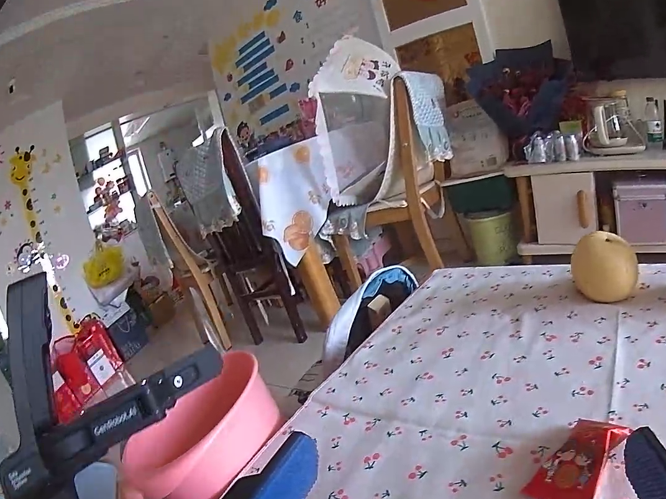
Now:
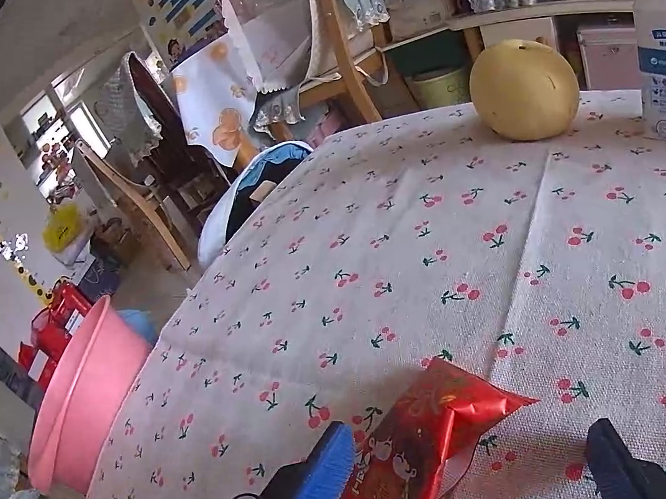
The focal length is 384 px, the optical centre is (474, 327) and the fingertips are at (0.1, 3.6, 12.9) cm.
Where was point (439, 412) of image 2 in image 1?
[603, 432]
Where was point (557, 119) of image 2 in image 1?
[624, 290]
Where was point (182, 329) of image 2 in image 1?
[342, 396]
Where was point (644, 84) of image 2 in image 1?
out of view
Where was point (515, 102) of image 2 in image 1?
[600, 276]
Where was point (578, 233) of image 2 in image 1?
[642, 362]
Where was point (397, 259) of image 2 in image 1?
[537, 371]
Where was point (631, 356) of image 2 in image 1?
out of view
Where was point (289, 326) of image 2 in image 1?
[463, 403]
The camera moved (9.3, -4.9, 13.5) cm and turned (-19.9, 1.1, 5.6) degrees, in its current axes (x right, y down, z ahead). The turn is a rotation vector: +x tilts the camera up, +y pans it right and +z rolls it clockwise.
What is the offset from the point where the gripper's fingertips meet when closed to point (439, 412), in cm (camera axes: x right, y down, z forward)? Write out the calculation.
Same point in image 1: (603, 432)
Lens distortion: too large to triangulate
Depth ≈ 11.2 cm
Right of the camera = (x - centre x) × depth / focal length = (439 - 474) × 11.2 / 384 = -1.0 cm
Down from the camera = (y - centre y) × depth / focal length = (412 - 327) × 11.2 / 384 = 2.5 cm
Offset = (right, down, depth) - fingertips = (-1.0, 2.5, 11.2) - (0.1, 3.6, 12.9) = (-1.1, -1.1, -1.7) cm
Between the fingers? maybe
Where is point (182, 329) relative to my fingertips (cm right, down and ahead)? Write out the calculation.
Same point in image 1: (342, 396)
Lens distortion: too large to triangulate
Depth ≈ 24.6 cm
Right of the camera ≈ -23.7 cm
Down from the camera ≈ 0.1 cm
Offset = (right, down, depth) - fingertips = (-23.7, 0.1, 24.6) - (0.1, 3.6, 12.9) = (-23.8, -3.5, 11.7) cm
Between the fingers? no
